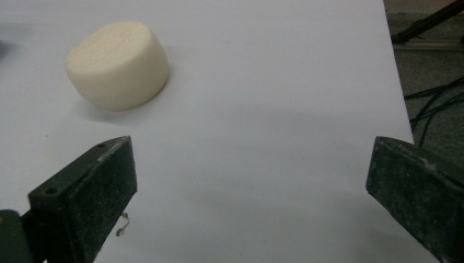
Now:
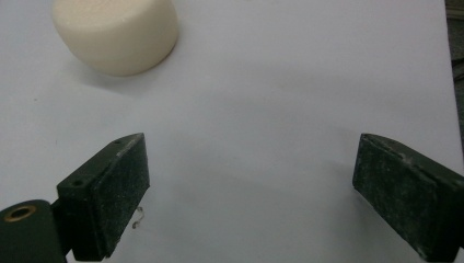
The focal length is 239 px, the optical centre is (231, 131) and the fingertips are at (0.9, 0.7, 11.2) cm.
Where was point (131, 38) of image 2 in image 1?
[127, 77]
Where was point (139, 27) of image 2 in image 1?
[134, 68]
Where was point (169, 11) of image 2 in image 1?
[159, 54]
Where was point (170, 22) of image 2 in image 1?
[160, 63]
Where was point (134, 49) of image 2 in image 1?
[130, 86]
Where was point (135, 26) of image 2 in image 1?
[130, 67]
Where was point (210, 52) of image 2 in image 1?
[196, 85]
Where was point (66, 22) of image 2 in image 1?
[75, 68]
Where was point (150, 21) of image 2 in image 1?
[143, 63]
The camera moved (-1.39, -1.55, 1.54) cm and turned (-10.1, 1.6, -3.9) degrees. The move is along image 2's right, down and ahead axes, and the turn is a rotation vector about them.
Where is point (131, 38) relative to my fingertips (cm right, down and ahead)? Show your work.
Match in image 1: (127, 77)
Lens distortion: small
Corrected for the turn = (127, 77) rotated by (10.1, -1.6, 3.9) degrees = (118, 21)
Parallax in y = 21 - 38 = -17 px
Pixels from centre = 21 - 131 = -110 px
Depth = (focal length * move down - pixels from centre * move ahead) / parallax = (239 * (-1.55) - (-110) * 1.54) / (-17) = (-370.45 - (-169.4)) / (-17) = -201.05 / (-17) = 11.8 cm
Right of the camera = (x - centre x) * depth / focal length = (131 - 231) * 11.8 / 239 = -4.9 cm
Down from the camera = (y - centre y) * depth / focal length = (38 - 131) * 11.8 / 239 = -4.6 cm
Offset = (right, down, depth) - fingertips = (-4.9, -4.6, 11.8) - (0.9, 0.7, 11.2) = (-5.8, -5.3, 0.6) cm
Would closing now pinch that exact spot? no
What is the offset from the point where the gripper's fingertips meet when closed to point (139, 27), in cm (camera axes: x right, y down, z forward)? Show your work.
Match in image 1: (134, 68)
Lens distortion: small
Corrected for the turn = (134, 68) rotated by (10.1, -1.6, 3.9) degrees = (126, 12)
Parallax in y = 12 - 27 = -15 px
Pixels from centre = 12 - 131 = -119 px
Depth = (focal length * move down - pixels from centre * move ahead) / parallax = (239 * (-1.55) - (-119) * 1.54) / (-15) = (-370.45 - (-183.26)) / (-15) = -187.19 / (-15) = 12.5 cm
Right of the camera = (x - centre x) * depth / focal length = (139 - 231) * 12.5 / 239 = -4.8 cm
Down from the camera = (y - centre y) * depth / focal length = (27 - 131) * 12.5 / 239 = -5.4 cm
Offset = (right, down, depth) - fingertips = (-4.8, -5.4, 12.5) - (0.9, 0.7, 11.2) = (-5.7, -6.1, 1.3) cm
Would closing now pinch that exact spot? no
